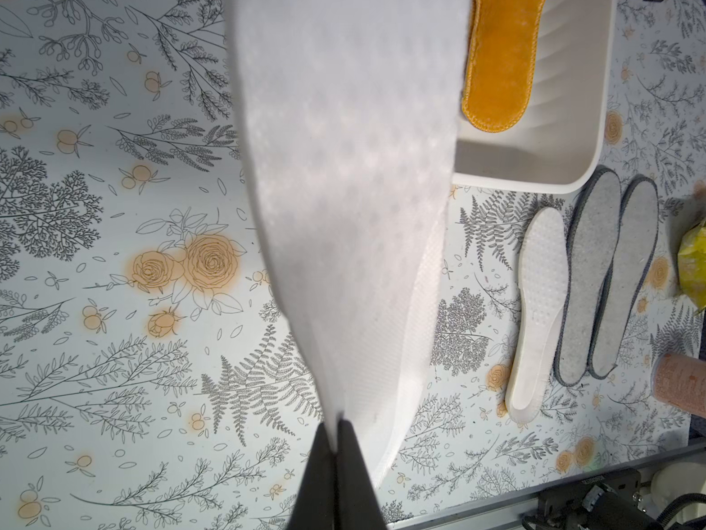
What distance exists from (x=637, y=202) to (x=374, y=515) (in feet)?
1.806

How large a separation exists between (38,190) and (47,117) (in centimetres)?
4.6

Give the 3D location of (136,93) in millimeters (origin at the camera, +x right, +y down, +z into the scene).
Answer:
(-157, -116, 207)

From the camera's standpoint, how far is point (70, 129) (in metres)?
0.193

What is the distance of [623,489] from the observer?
475 millimetres

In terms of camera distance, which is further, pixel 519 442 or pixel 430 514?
pixel 519 442

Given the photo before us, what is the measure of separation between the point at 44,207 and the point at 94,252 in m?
0.040

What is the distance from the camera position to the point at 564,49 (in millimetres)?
321

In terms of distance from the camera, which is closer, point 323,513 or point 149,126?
point 323,513

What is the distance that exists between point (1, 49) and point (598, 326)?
639mm

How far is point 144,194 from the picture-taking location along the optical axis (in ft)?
0.702

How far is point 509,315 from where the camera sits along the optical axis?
37.2cm

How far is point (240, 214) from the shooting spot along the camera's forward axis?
242mm

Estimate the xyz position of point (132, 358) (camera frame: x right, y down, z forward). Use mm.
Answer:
(-169, 67, 219)

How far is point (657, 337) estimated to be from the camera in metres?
0.493

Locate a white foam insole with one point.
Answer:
[343, 180]

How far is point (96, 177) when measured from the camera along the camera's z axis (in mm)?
201
